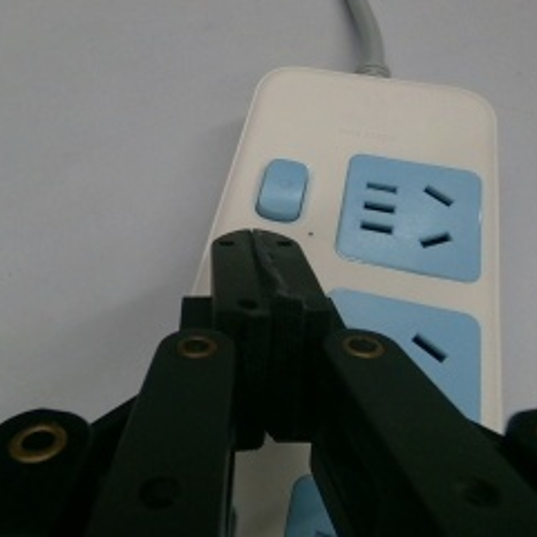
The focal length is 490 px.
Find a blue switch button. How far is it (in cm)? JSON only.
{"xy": [287, 173], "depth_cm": 12.9}
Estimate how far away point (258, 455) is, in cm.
8.5
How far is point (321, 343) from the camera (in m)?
0.08
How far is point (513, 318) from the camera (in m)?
0.14
